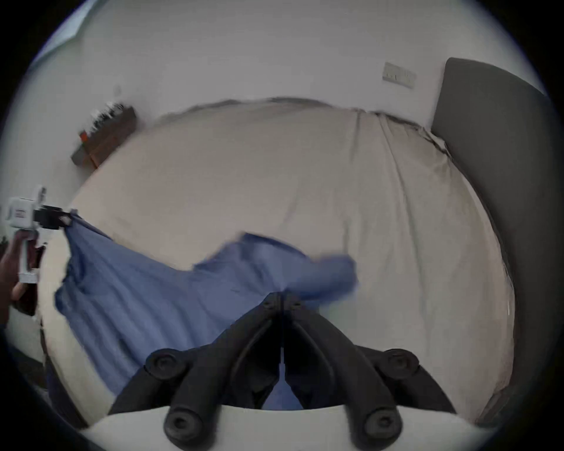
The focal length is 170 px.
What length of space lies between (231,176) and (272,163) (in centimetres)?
9.6

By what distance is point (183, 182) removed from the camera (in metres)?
0.346

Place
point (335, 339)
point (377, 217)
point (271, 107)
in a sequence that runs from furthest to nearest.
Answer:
point (271, 107) > point (377, 217) > point (335, 339)

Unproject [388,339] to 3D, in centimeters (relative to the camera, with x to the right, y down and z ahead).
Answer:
(13.5, 14.4, 15.0)

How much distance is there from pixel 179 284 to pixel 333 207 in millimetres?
274

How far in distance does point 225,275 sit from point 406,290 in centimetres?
25.5

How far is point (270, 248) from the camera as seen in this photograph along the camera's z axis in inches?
8.92

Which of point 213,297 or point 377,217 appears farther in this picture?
point 377,217

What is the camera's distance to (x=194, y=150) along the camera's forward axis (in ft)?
1.457

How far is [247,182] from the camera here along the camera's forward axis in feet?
1.068

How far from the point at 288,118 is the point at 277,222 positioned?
500 mm

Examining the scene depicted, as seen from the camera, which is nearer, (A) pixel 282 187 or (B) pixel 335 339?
(B) pixel 335 339

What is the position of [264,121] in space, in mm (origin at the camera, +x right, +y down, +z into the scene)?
(-66, -390, 543)

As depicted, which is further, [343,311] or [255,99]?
[255,99]

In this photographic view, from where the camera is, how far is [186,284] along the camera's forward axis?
0.205m

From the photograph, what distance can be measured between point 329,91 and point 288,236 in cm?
86.4

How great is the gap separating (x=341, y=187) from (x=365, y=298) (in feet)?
0.674

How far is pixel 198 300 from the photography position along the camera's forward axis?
0.191m

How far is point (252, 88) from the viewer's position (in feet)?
2.397

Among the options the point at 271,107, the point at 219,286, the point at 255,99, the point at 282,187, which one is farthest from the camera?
the point at 255,99

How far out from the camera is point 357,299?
18.7 cm

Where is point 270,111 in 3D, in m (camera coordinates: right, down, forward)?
(-0.050, -0.510, 0.629)

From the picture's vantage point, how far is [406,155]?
39.6cm
